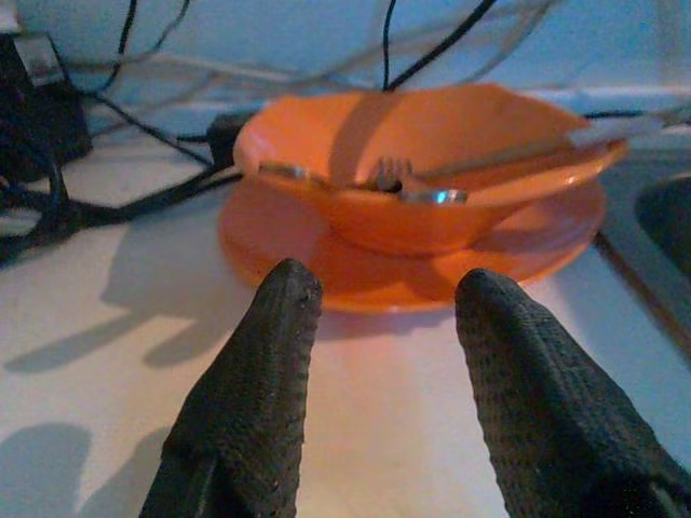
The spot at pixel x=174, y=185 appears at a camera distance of 33.9 cm.
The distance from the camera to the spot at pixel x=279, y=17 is 37.2 cm.
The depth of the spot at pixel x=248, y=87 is 40.5 cm.
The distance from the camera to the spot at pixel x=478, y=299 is 8.7 cm.
